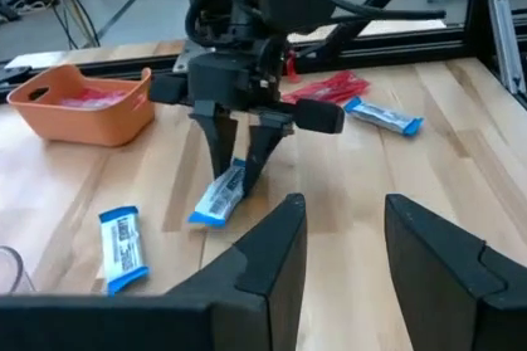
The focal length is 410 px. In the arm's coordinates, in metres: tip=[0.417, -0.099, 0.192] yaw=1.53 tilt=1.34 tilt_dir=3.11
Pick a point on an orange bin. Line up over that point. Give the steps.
Orange bin: pixel (108, 125)
Spot straight below the gripper: below the picture
Offset right in the picture ≈ -0.246 m
Offset up in the picture ≈ 0.308 m
Picture right, in the arm's axes = (cos(yaw), sin(yaw)) = (cos(1.53), sin(1.53)) = (0.041, 0.999)
Picture up, in the arm's axes = (-sin(yaw), cos(yaw)) = (-0.999, 0.041)
Move = offset right × picture right + offset up × picture up = -0.246 × (0.041, 0.999) + 0.308 × (-0.999, 0.041) = (-0.318, -0.233) m
New position = tip + move = (0.417, -0.099) + (-0.318, -0.233) = (0.099, -0.332) m
Distance to move = √((-0.318)² + (-0.233)²) = 0.394 m
Lined up before moving (within 0.02 m)? 0.394 ≥ 0.02, so no
